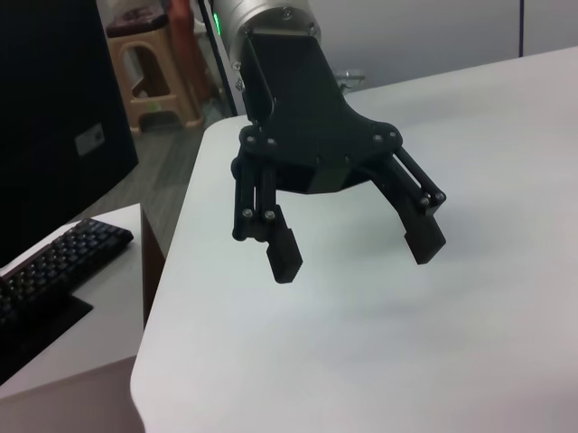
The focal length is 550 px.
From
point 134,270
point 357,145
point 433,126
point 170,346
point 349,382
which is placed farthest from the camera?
point 134,270

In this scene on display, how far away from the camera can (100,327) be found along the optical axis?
2.438 ft

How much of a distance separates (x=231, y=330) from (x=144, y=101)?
2264 mm

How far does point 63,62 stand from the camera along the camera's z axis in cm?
72.8

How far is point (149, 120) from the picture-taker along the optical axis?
2662mm

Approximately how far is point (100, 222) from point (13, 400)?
31.6 cm

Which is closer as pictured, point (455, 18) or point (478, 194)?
point (478, 194)

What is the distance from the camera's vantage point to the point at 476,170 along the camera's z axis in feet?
1.554

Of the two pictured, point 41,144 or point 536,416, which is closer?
point 536,416

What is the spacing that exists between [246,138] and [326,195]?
24.5cm

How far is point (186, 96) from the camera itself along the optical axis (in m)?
2.386

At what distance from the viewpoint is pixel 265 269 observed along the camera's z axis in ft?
1.428

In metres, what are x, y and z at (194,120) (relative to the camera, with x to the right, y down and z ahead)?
(-0.446, -0.447, 2.455)

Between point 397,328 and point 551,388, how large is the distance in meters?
0.094

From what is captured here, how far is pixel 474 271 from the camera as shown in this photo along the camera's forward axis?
38.1 cm

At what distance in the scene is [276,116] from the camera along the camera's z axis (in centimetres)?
27.1

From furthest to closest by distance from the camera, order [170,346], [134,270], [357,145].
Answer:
[134,270] → [170,346] → [357,145]

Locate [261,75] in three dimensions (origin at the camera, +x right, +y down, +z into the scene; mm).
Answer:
(-17, -77, 290)

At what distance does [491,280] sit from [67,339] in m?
0.583

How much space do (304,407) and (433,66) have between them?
535 millimetres

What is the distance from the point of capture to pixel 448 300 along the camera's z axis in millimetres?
365

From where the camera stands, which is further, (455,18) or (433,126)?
(455,18)

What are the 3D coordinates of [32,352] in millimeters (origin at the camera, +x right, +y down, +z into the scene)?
(-343, 174, 724)
